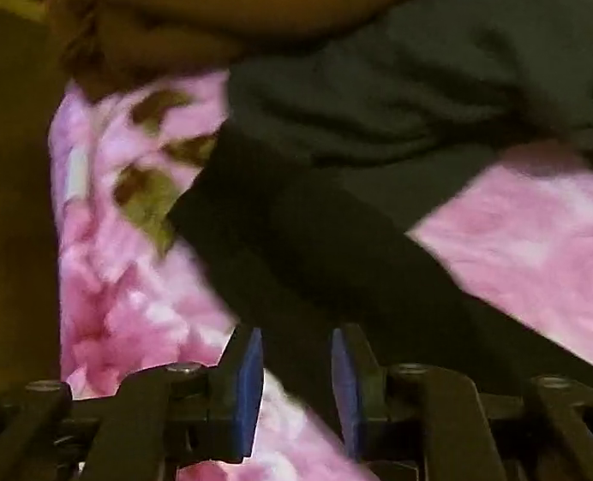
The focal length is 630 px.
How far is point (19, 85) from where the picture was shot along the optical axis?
1356 millimetres

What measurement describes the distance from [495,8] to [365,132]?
14.7 cm

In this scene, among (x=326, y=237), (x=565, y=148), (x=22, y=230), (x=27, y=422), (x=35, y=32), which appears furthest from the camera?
(x=35, y=32)

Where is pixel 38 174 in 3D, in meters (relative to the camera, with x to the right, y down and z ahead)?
(-0.509, -0.126, 1.195)

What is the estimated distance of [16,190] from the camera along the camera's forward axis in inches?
45.88

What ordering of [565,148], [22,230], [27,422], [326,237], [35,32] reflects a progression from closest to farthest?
[27,422] < [326,237] < [565,148] < [22,230] < [35,32]

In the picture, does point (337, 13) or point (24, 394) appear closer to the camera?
point (24, 394)

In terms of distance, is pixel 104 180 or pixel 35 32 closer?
pixel 104 180

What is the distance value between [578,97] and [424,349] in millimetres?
238

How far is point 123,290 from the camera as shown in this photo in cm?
39.9

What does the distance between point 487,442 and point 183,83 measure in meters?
0.47

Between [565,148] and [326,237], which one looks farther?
[565,148]

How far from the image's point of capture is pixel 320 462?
0.34 meters

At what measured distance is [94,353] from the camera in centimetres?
37.2

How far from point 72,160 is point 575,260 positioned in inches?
15.26

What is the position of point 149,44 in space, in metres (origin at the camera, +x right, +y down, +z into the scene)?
(-0.117, -0.154, 0.486)

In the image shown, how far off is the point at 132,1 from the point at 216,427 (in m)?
0.48

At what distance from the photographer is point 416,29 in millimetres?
465

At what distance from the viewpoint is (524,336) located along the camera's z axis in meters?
0.38

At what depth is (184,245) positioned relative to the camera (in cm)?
41.6

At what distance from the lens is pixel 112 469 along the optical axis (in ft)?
0.23

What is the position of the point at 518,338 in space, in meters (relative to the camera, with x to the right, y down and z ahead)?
(0.138, 0.062, 0.382)

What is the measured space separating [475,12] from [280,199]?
22.4cm
